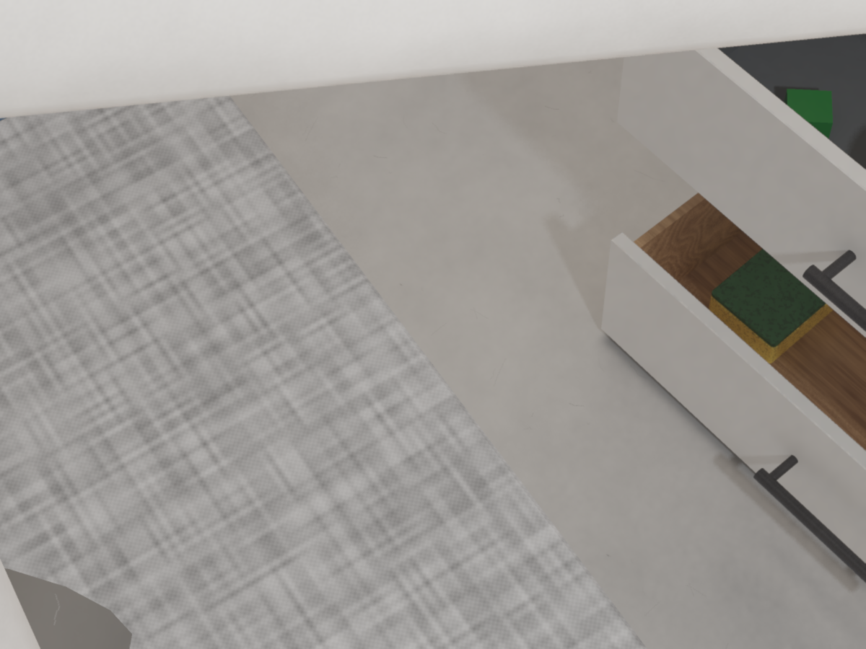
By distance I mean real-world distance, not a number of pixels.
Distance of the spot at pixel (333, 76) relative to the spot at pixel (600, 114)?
Roughly 1.42m.
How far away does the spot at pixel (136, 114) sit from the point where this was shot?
Roughly 0.97m.
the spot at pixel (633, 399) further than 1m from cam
Yes.
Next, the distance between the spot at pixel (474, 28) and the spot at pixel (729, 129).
Roughly 0.91m.
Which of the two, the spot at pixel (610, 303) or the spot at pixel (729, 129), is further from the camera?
The spot at pixel (610, 303).
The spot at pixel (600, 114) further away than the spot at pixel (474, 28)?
Yes.
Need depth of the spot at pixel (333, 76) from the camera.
Roughly 0.38m.
